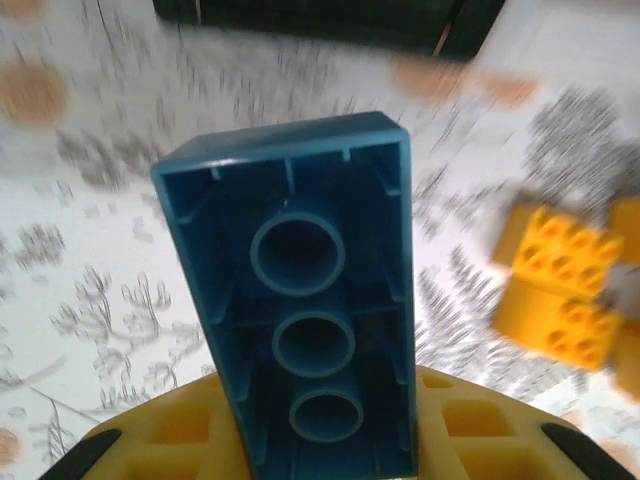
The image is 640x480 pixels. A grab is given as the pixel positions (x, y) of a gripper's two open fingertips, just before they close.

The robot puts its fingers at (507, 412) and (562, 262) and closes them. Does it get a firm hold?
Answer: No

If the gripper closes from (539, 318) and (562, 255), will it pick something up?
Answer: No

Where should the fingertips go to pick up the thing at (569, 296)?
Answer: [[517, 363], [585, 208]]

